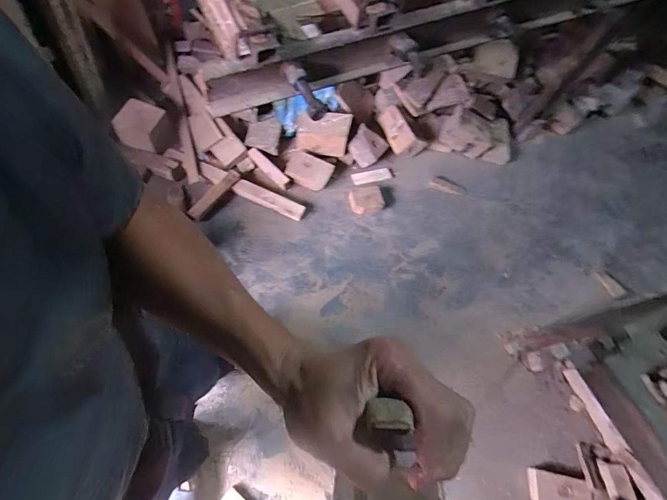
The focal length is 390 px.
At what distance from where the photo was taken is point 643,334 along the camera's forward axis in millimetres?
693

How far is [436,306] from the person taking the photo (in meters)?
1.524

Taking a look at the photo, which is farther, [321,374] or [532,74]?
[532,74]

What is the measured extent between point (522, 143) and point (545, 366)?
1060 millimetres

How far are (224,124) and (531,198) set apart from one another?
137.8 cm

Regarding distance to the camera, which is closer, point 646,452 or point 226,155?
point 646,452

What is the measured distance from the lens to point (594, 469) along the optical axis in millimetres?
1301

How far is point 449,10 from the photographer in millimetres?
1060

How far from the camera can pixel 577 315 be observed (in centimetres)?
149.6

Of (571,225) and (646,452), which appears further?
(571,225)

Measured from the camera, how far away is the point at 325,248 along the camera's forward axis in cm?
155.6

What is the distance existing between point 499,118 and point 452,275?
843 millimetres

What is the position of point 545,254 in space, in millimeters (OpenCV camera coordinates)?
(844, 18, 1669)

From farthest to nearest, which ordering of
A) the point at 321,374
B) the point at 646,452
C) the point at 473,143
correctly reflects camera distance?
the point at 473,143
the point at 646,452
the point at 321,374

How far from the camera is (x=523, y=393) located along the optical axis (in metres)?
1.421

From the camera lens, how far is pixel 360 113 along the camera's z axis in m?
1.939

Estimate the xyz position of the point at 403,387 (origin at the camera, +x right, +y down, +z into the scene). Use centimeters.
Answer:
(3.9, 7.8, 22.6)

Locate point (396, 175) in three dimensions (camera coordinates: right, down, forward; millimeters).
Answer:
(268, -334, 1759)

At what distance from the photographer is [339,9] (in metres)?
1.114

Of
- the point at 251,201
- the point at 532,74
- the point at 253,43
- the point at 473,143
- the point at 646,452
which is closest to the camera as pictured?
the point at 646,452

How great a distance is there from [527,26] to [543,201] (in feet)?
2.580

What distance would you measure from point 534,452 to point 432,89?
150.2 centimetres

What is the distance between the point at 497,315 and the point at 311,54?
44.66 inches
